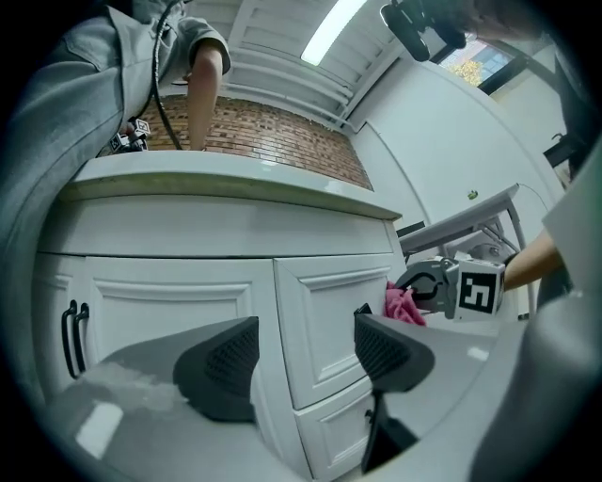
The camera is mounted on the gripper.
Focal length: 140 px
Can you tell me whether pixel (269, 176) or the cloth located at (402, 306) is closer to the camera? Between pixel (269, 176) and the cloth located at (402, 306), the one closer to the camera is pixel (269, 176).
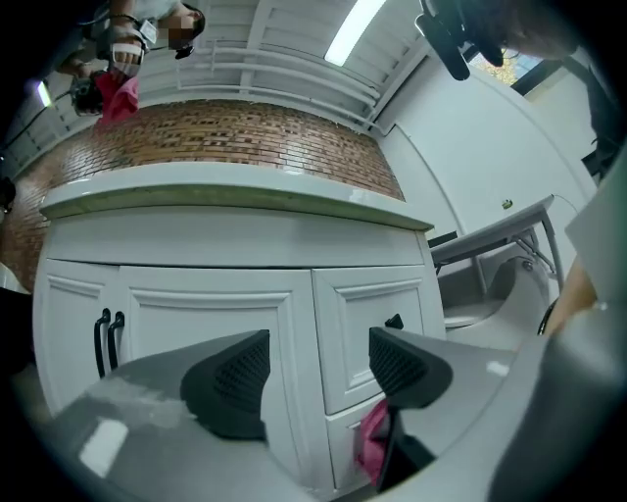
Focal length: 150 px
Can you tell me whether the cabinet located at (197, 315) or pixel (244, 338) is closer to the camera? Between the cabinet located at (197, 315) and pixel (244, 338), the one closer to the camera is pixel (244, 338).
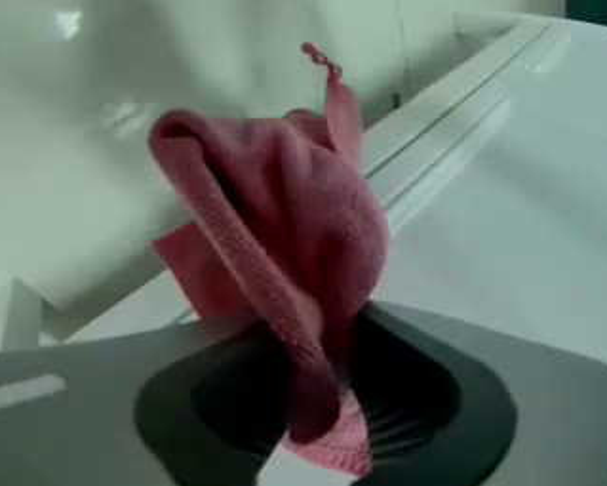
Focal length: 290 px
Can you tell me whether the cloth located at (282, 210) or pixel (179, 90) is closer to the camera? Between the cloth located at (282, 210) and pixel (179, 90), the one closer to the camera is the cloth located at (282, 210).
